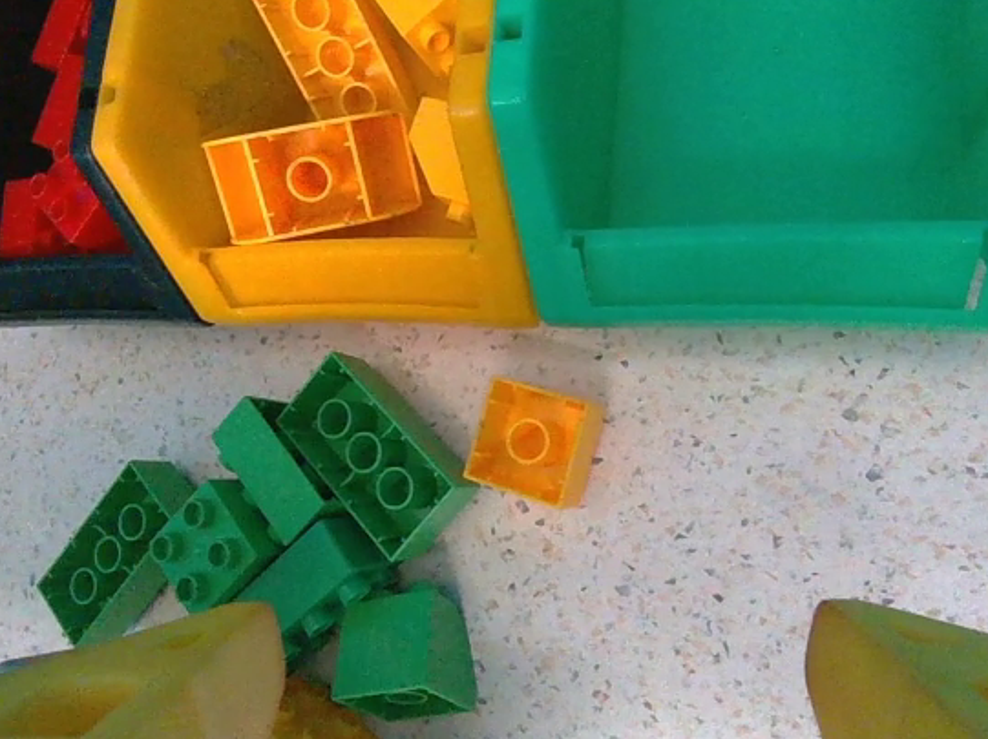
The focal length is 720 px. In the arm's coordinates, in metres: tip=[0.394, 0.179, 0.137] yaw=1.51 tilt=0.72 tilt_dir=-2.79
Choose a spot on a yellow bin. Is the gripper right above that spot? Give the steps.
Yellow bin: pixel (366, 285)
Going straight down, the gripper lands at: (685, 569)
Error right in the picture ~ -0.083 m
Error up in the picture ~ 0.083 m
Picture right, in the arm's axes = (cos(yaw), sin(yaw)) = (cos(1.51), sin(1.51)) = (0.061, 0.998)
Picture up, in the arm's axes = (-sin(yaw), cos(yaw)) = (-0.998, 0.061)
Move = error right * picture right + error up * picture up = -0.083 * (0.061, 0.998) + 0.083 * (-0.998, 0.061) = (-0.088, -0.078) m
New position = tip + move = (0.394, 0.179) + (-0.088, -0.078) = (0.306, 0.101) m
Distance to move = sqrt((-0.088)**2 + (-0.078)**2) = 0.118 m
Lined up (within 0.02 m)? 0.118 >= 0.02, so no
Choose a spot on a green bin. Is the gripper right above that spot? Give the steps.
Green bin: pixel (804, 93)
Going straight down, the gripper lands at: (685, 569)
Error right in the picture ~ 0.043 m
Error up in the picture ~ 0.138 m
Picture right, in the arm's axes = (cos(yaw), sin(yaw)) = (cos(1.51), sin(1.51)) = (0.061, 0.998)
Picture up, in the arm's axes = (-sin(yaw), cos(yaw)) = (-0.998, 0.061)
Move = error right * picture right + error up * picture up = 0.043 * (0.061, 0.998) + 0.138 * (-0.998, 0.061) = (-0.135, 0.051) m
New position = tip + move = (0.394, 0.179) + (-0.135, 0.051) = (0.259, 0.230) m
Distance to move = sqrt((-0.135)**2 + 0.051**2) = 0.144 m
Lined up (within 0.02 m)? 0.144 >= 0.02, so no
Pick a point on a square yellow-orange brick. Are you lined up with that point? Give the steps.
Square yellow-orange brick: pixel (532, 442)
Going straight down, the gripper lands at: (685, 569)
Error right in the picture ~ -0.039 m
Error up in the picture ~ 0.037 m
Picture right, in the arm's axes = (cos(yaw), sin(yaw)) = (cos(1.51), sin(1.51)) = (0.061, 0.998)
Picture up, in the arm's axes = (-sin(yaw), cos(yaw)) = (-0.998, 0.061)
Move = error right * picture right + error up * picture up = -0.039 * (0.061, 0.998) + 0.037 * (-0.998, 0.061) = (-0.039, -0.037) m
New position = tip + move = (0.394, 0.179) + (-0.039, -0.037) = (0.355, 0.142) m
Distance to move = sqrt((-0.039)**2 + (-0.037)**2) = 0.054 m
Lined up (within 0.02 m)? 0.054 >= 0.02, so no
